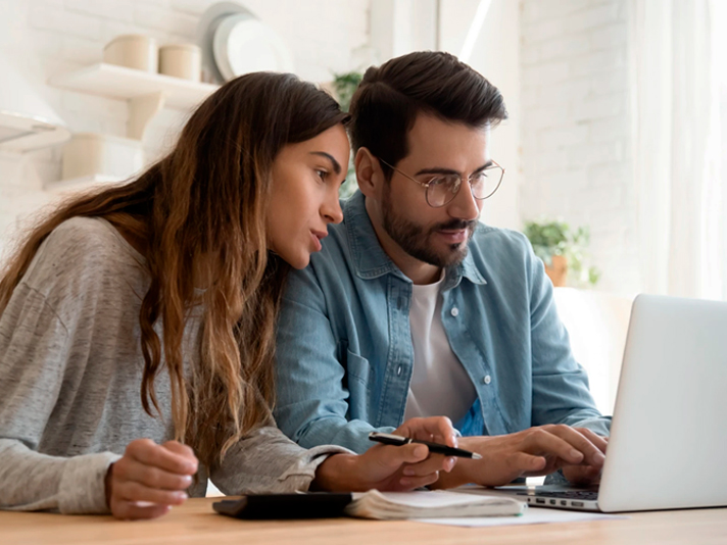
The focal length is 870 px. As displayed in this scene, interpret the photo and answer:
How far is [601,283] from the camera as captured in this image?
392cm

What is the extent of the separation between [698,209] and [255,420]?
272cm

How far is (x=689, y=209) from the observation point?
3556 millimetres

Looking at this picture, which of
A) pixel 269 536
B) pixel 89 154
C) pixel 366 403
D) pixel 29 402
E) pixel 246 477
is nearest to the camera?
pixel 269 536

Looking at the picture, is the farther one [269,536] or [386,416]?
[386,416]

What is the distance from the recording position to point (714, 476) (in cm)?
108

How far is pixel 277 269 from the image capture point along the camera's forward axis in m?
1.52

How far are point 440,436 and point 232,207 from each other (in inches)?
18.7

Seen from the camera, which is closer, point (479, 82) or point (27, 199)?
point (479, 82)

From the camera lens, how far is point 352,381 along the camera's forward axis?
4.98 ft

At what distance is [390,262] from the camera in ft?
5.40

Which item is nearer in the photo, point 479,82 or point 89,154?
point 479,82

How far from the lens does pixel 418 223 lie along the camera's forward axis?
1.66 m

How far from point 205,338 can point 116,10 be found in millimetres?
2356

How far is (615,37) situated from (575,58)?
0.20 m

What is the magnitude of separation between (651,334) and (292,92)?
0.70 m

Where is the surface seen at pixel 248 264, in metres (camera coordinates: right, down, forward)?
(-0.17, -0.01, 1.31)

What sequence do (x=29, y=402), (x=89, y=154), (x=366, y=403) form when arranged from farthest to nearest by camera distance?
(x=89, y=154) → (x=366, y=403) → (x=29, y=402)

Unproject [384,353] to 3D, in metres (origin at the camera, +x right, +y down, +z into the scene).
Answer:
(0.04, 0.15, 1.56)

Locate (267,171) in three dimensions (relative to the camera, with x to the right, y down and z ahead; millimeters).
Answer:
(-149, -155, 1345)

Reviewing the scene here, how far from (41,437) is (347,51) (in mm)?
3046

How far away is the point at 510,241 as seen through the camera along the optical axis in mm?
1770

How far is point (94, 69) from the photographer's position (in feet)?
9.70
